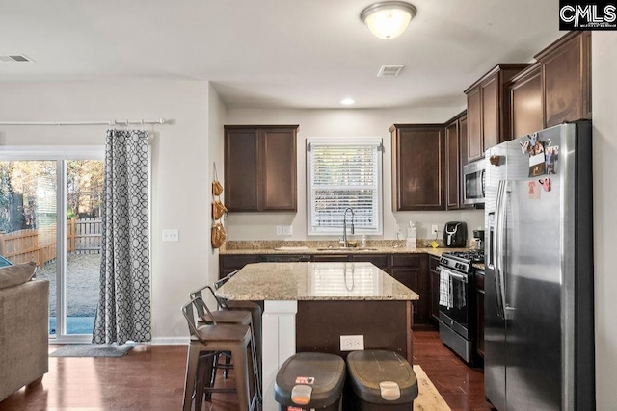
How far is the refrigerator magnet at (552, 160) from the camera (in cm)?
209.6
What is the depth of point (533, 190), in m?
2.227
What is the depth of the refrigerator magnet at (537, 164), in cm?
220.3
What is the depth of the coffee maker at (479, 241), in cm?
432.4
